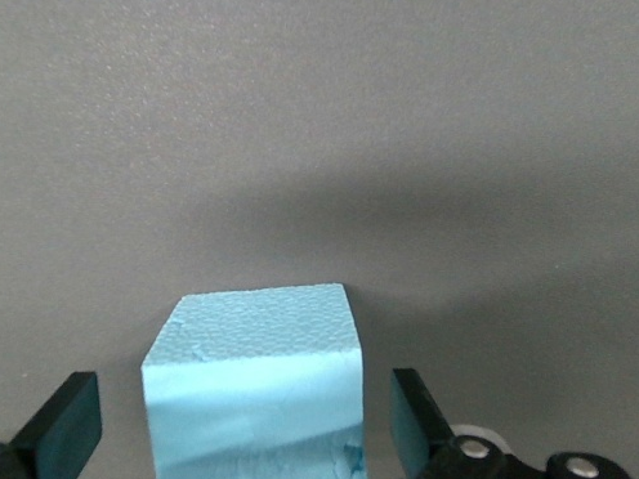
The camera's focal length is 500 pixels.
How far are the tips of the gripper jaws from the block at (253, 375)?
4.5 centimetres
